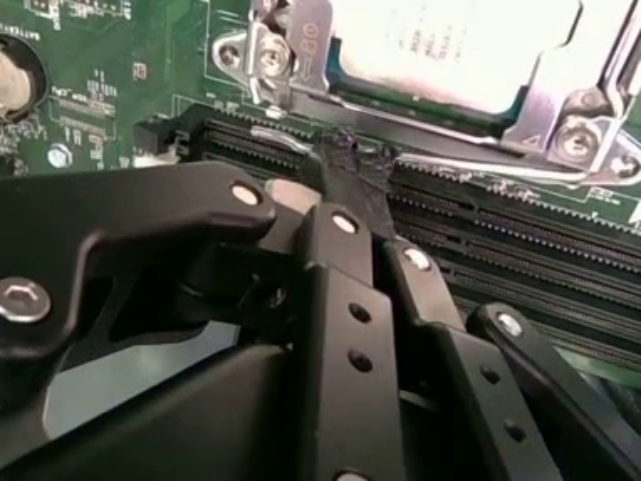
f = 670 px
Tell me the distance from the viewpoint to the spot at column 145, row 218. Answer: The depth is 9.3 cm.
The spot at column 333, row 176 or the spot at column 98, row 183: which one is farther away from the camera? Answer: The spot at column 333, row 176.
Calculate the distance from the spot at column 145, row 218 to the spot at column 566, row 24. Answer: approx 8.9 cm
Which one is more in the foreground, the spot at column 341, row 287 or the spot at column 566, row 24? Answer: The nearer one is the spot at column 341, row 287.
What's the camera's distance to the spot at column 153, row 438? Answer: I'd estimate 6.7 cm.
